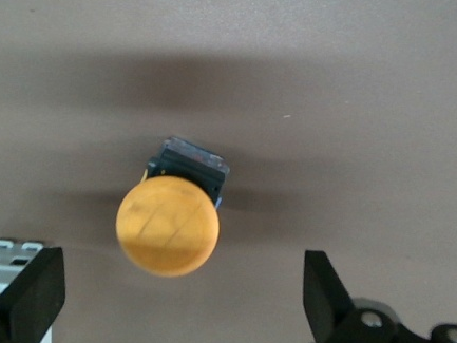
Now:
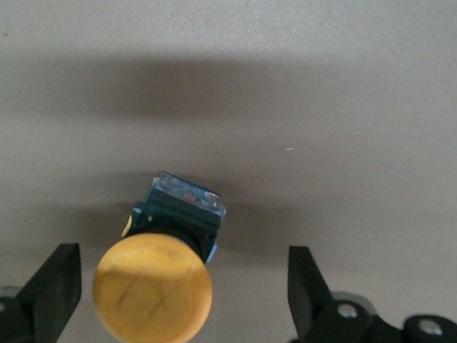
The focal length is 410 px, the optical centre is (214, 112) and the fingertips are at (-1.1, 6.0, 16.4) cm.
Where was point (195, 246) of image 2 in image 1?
[204, 190]
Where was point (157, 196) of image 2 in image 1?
[169, 154]
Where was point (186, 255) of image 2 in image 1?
[197, 194]
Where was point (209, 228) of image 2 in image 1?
[215, 182]
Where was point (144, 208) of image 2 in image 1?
[157, 162]
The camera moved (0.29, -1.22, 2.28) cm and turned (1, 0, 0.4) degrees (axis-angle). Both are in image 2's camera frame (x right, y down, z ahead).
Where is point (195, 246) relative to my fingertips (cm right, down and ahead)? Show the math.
Same point in image 1: (204, 190)
Lens distortion: small
Without the rotation = (204, 190) rotated by (-1, 0, -0.4) degrees = (205, 198)
Parallax in y = 198 - 246 = -48 px
Pixels from centre = 198 - 112 = 86 px
Depth = (focal length * move down - pixels from centre * move ahead) / parallax = (410 * (-1.22) - 86 * 2.28) / (-48) = (-500.2 - 196.08) / (-48) = -696.28 / (-48) = 14.5 cm
Right of the camera = (x - centre x) * depth / focal length = (195 - 214) * 14.5 / 410 = -0.7 cm
Down from the camera = (y - centre y) * depth / focal length = (246 - 112) * 14.5 / 410 = 4.7 cm
From the fingertips = (right, down, depth) - fingertips = (-0.7, 4.7, 14.5) - (-1.1, 6.0, 16.4) = (0.4, -1.3, -1.9) cm
Between the fingers? maybe
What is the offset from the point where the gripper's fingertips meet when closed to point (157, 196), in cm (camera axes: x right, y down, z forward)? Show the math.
Same point in image 1: (169, 154)
Lens distortion: small
Without the rotation = (169, 154) rotated by (-1, 0, -0.4) degrees = (169, 162)
Parallax in y = 162 - 196 = -34 px
Pixels from centre = 162 - 112 = 50 px
Depth = (focal length * move down - pixels from centre * move ahead) / parallax = (410 * (-1.22) - 50 * 2.28) / (-34) = (-500.2 - 114) / (-34) = -614.2 / (-34) = 18.1 cm
Right of the camera = (x - centre x) * depth / focal length = (157 - 214) * 18.1 / 410 = -2.5 cm
Down from the camera = (y - centre y) * depth / focal length = (196 - 112) * 18.1 / 410 = 3.7 cm
From the fingertips = (right, down, depth) - fingertips = (-2.5, 3.7, 18.1) - (-1.1, 6.0, 16.4) = (-1.4, -2.3, 1.7) cm
Between the fingers? no
